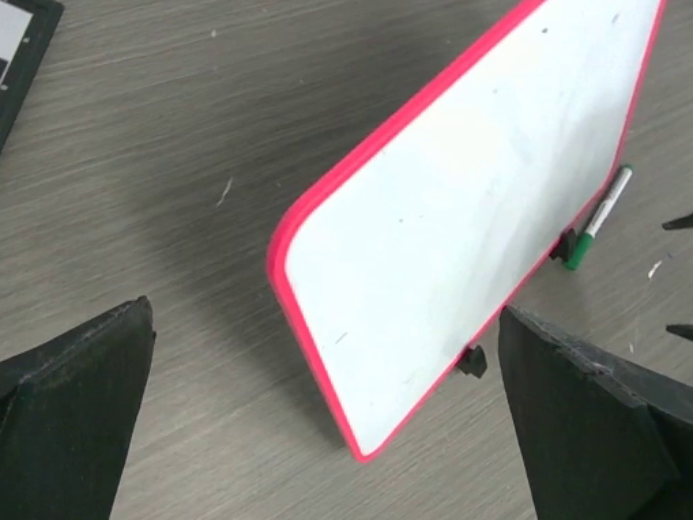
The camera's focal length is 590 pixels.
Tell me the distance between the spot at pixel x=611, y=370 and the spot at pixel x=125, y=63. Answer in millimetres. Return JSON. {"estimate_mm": 405}
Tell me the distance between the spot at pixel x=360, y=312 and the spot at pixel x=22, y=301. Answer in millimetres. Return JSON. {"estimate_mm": 226}
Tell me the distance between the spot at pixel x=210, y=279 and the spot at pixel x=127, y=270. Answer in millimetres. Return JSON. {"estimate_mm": 57}
